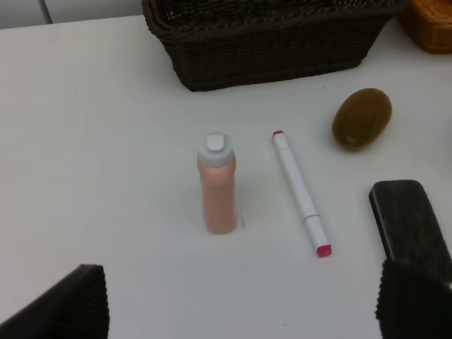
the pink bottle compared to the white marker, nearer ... The pink bottle.
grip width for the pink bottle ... 1.1 inches.
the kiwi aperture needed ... 2.9 inches.
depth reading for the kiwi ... 18.2 inches.
